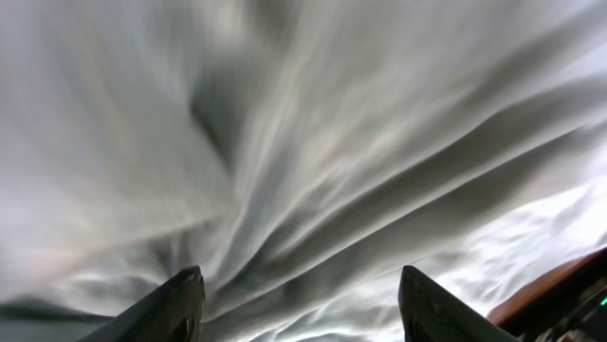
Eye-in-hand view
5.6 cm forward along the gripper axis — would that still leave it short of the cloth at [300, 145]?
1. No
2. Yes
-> 1
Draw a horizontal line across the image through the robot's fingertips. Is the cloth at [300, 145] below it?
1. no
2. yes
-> 1
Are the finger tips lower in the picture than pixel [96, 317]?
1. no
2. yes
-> 1
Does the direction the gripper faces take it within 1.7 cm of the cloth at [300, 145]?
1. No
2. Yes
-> 1
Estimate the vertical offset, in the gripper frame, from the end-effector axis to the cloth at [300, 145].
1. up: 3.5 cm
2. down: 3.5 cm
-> 1
